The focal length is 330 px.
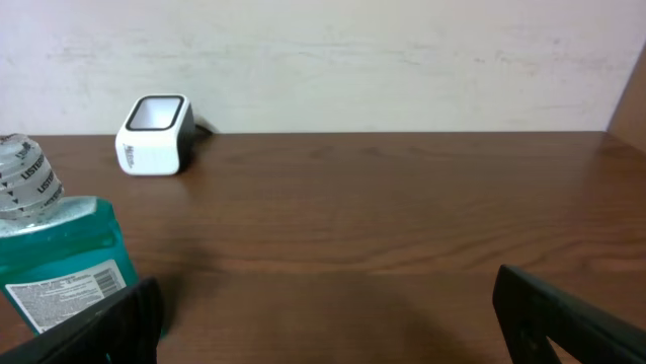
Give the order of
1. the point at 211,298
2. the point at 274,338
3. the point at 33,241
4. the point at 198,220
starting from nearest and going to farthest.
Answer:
1. the point at 33,241
2. the point at 274,338
3. the point at 211,298
4. the point at 198,220

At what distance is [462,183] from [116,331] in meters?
0.448

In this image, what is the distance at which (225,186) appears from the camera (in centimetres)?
44.8

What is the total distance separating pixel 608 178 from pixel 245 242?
50.0 cm

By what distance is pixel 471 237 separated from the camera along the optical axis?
0.357 metres

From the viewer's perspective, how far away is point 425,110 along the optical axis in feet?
1.901

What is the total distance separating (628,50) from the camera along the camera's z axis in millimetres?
529

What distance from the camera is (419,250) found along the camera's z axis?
0.340 meters

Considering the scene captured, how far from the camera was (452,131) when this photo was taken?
60.0 cm

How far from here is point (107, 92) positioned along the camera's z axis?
0.567 meters

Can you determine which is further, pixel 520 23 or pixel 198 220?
pixel 520 23

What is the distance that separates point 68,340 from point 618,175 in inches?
24.51

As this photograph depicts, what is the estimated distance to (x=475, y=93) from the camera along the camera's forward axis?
0.564 m

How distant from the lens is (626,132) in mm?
565

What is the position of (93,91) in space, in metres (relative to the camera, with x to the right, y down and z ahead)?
(-0.402, -0.158, 0.566)

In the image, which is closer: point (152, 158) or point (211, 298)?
point (211, 298)

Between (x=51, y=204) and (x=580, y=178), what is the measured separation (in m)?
0.584

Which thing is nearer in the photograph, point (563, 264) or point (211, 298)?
point (211, 298)

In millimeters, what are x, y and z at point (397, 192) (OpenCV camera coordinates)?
(98, 13, 434)

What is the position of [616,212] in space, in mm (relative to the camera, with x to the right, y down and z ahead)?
(354, 37, 396)

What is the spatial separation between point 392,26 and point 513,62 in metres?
0.212

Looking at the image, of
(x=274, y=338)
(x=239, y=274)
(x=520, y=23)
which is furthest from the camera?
(x=520, y=23)

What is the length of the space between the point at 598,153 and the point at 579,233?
25.3 cm
